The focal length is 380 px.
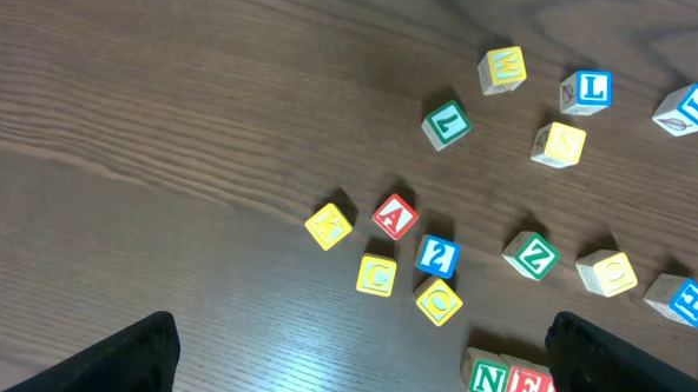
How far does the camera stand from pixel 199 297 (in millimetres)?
359

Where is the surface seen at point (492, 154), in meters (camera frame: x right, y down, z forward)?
(0.134, -0.038, 0.354)

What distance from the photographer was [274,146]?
36.5cm

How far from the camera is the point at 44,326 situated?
0.364 metres

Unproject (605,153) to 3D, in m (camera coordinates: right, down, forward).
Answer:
(0.239, -0.040, 0.349)

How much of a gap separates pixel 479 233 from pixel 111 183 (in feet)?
1.152

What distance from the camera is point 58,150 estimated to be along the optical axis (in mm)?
375

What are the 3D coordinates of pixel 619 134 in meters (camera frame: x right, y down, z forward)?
(0.253, -0.057, 0.349)

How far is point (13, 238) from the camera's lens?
0.371 metres

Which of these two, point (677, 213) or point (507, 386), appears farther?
point (677, 213)

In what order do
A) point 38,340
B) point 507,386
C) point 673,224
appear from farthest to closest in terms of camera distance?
point 38,340 → point 673,224 → point 507,386

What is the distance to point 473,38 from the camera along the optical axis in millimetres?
362

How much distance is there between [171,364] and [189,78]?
338 mm

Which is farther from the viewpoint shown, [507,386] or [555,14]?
[555,14]

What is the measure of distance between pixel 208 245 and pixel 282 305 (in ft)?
0.294

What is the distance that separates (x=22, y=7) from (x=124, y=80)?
128 millimetres

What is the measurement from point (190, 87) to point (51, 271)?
0.219 m

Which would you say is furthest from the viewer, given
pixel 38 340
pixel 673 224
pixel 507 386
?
pixel 38 340

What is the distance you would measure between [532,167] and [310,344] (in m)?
0.262

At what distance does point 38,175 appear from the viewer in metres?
0.374

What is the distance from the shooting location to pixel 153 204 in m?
0.367

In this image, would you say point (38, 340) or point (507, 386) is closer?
point (507, 386)

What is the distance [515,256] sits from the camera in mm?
320
